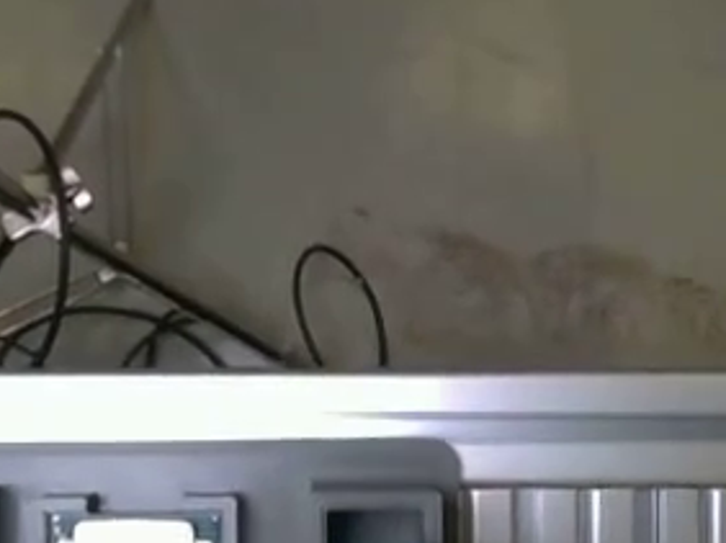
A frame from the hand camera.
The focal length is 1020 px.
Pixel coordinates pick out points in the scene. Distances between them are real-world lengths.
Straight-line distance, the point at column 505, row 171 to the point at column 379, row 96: 0.17 metres.
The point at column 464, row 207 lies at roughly 1.20 metres from the camera.
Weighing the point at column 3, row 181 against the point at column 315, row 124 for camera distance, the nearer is the point at column 3, row 181.
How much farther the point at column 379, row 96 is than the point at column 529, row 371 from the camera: 0.88 metres.
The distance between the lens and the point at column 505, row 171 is 1.21 metres.
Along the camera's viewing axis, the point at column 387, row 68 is 1.22 metres out.
